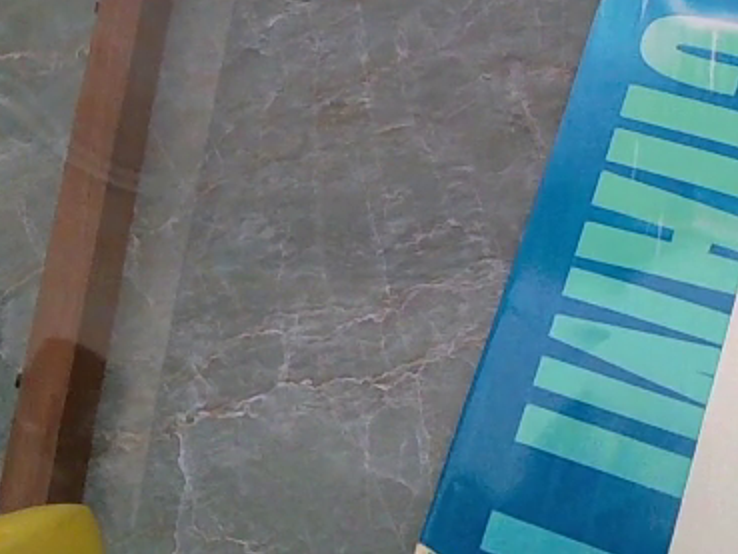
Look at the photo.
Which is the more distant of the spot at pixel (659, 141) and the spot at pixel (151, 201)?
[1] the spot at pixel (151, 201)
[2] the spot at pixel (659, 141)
1
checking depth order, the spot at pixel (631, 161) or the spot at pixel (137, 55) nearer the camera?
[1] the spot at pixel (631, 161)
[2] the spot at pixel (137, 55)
1
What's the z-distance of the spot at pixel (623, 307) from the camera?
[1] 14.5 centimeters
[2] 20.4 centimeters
2
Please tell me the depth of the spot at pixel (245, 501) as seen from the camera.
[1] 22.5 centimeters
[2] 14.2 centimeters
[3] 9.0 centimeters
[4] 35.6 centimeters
1
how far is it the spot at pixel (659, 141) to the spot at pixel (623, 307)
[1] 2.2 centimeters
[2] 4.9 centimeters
2
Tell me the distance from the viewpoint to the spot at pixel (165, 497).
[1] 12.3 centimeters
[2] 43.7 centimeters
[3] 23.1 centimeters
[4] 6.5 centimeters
3
